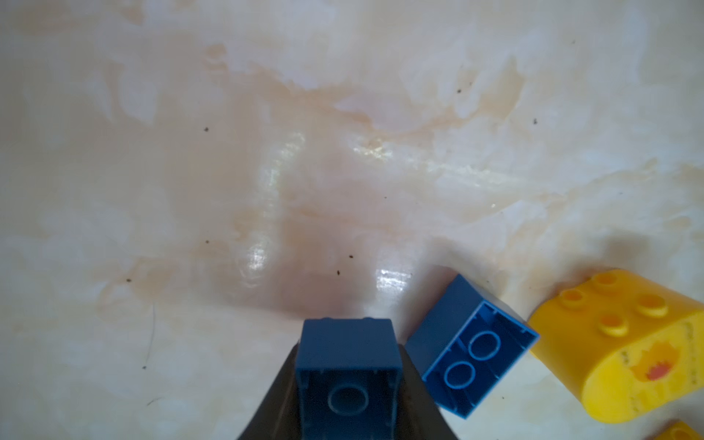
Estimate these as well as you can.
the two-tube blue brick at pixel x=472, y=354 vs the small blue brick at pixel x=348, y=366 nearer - the small blue brick
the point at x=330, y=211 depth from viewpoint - 103 millimeters
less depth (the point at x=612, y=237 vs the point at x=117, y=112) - the point at x=117, y=112
